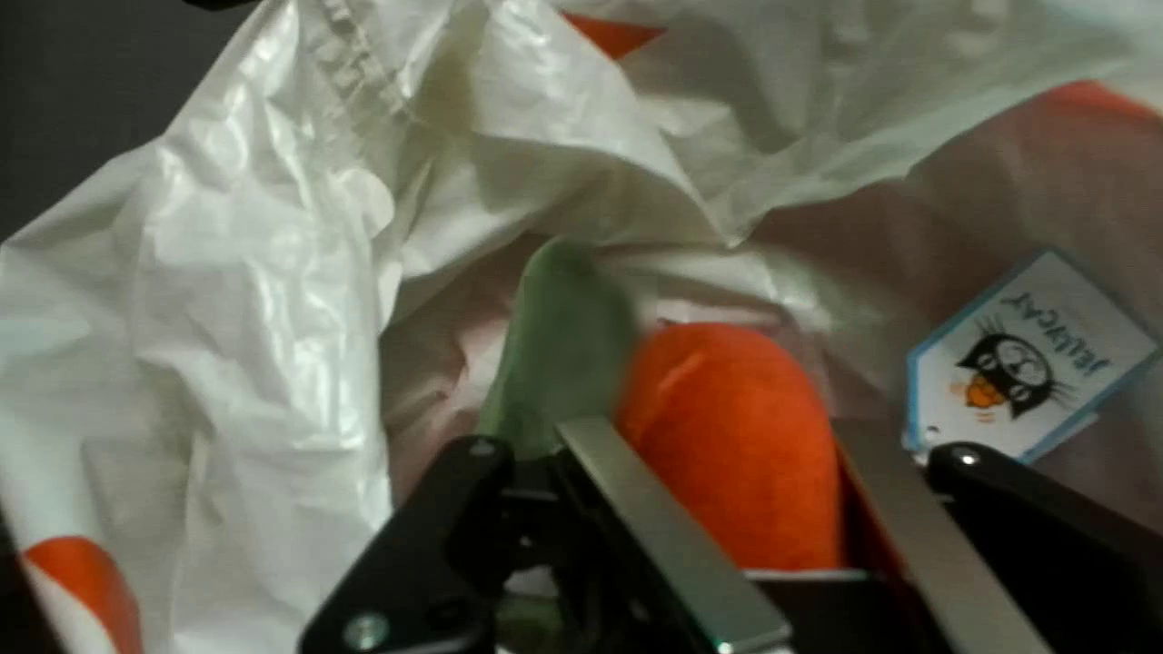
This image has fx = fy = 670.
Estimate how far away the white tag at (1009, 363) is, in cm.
15.0
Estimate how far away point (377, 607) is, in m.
0.085
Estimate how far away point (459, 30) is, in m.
0.185
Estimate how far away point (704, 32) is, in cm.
18.0
